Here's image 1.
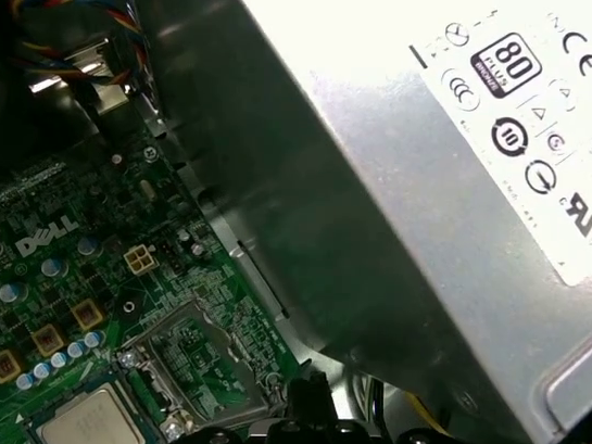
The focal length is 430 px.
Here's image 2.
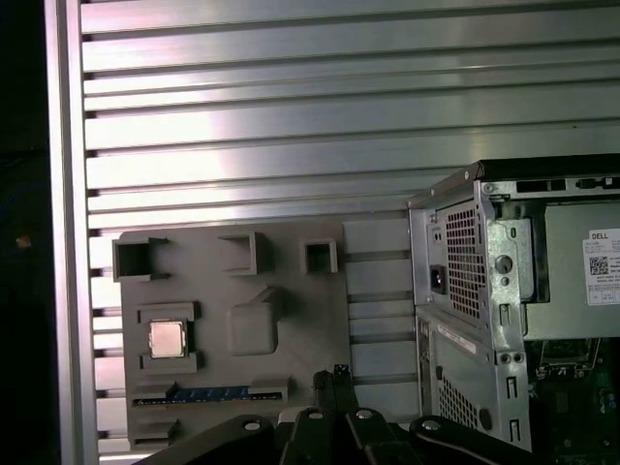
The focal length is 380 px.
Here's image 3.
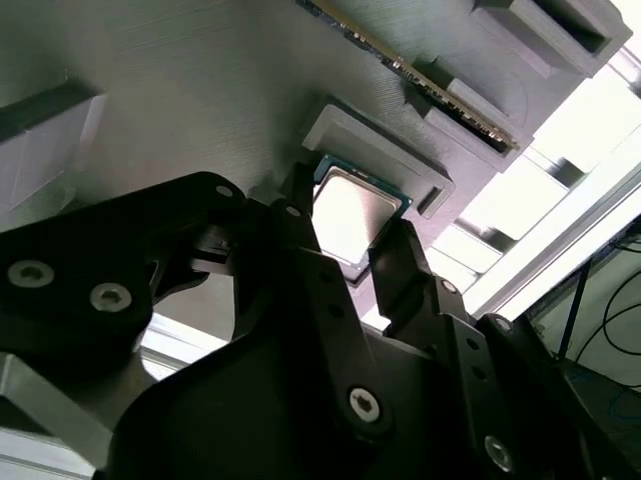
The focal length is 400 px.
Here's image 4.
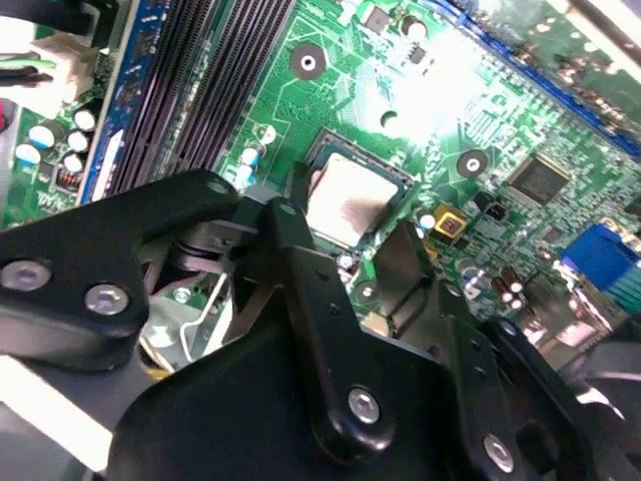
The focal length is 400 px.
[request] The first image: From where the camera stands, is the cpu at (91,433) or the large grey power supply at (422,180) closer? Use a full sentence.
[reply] The large grey power supply is closer to the camera.
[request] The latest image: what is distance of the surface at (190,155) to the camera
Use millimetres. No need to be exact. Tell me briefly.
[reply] About 146 mm.
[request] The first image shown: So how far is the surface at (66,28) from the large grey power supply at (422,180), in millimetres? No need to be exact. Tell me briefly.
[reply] 146 mm or so.
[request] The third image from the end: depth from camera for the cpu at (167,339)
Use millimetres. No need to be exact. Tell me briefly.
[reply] It's roughly 355 mm from the lens.
